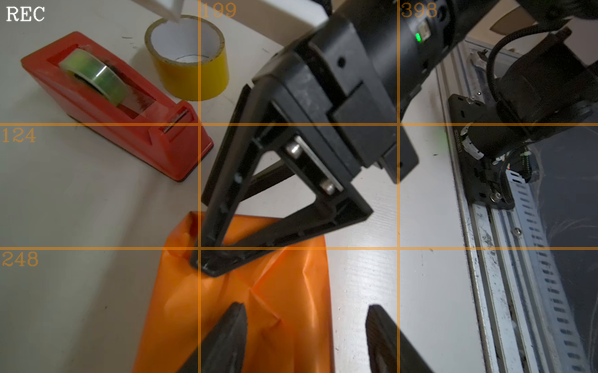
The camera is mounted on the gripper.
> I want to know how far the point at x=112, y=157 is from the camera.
0.255 m
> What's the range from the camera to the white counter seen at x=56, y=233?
0.216 m
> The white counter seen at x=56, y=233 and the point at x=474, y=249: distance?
0.459 m
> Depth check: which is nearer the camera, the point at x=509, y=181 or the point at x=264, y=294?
The point at x=264, y=294
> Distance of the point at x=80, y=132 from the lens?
0.262 m
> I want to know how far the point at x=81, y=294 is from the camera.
0.199 m
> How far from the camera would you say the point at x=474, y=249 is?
0.279 m
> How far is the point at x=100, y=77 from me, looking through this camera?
0.208 m
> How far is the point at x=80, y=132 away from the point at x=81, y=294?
0.167 m
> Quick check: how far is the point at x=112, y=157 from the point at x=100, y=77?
0.083 m
